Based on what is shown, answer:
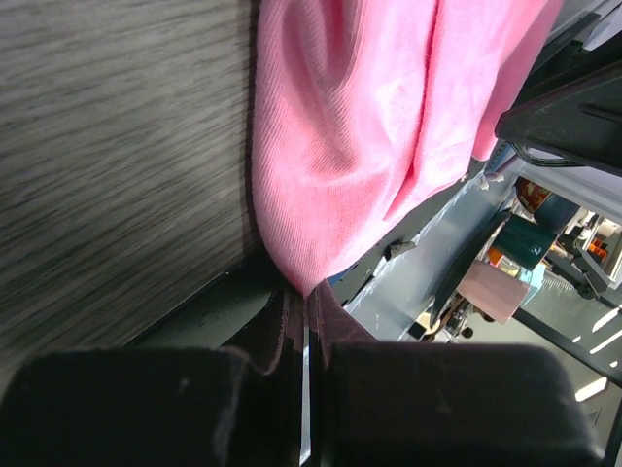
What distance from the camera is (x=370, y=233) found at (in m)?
0.15

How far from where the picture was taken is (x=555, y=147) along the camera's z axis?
0.642ft

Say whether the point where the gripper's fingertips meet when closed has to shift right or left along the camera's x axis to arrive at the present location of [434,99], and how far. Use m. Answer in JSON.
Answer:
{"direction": "right", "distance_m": 0.047}

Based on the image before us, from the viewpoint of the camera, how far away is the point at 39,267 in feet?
0.22

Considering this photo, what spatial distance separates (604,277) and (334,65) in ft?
4.64

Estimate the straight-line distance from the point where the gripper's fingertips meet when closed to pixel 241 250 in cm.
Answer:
4.1

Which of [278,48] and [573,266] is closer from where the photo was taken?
[278,48]

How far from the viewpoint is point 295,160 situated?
0.10 meters

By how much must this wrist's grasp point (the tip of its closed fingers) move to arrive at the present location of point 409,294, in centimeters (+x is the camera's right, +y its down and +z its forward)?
(11.3, 4.7, 27.8)

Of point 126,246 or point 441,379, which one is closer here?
point 441,379

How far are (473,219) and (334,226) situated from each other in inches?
17.50

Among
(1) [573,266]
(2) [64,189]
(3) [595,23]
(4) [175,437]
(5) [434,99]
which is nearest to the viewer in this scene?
(4) [175,437]

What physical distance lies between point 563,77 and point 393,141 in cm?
13.8

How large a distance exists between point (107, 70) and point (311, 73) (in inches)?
1.67

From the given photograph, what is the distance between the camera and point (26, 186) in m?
0.06

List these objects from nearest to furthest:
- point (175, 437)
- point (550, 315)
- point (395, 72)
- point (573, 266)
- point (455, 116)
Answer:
point (175, 437)
point (395, 72)
point (455, 116)
point (573, 266)
point (550, 315)

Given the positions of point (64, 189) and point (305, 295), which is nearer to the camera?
point (64, 189)

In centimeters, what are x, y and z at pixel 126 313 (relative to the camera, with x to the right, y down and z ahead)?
(-4.4, 1.9, 9.0)

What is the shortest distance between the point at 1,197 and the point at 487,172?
0.39m

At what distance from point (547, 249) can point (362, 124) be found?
0.71m

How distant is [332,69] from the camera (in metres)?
0.08

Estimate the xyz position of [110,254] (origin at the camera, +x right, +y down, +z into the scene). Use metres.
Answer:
(-0.041, 0.004, 0.076)

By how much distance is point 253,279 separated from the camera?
13.0 centimetres

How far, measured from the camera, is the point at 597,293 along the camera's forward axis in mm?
1188

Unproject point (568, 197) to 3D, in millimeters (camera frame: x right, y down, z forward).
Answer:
(435, -64, 641)

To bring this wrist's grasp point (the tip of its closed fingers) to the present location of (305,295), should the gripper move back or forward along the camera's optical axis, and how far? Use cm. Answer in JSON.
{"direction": "back", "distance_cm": 3.1}

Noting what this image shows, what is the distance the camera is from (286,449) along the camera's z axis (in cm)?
7.4
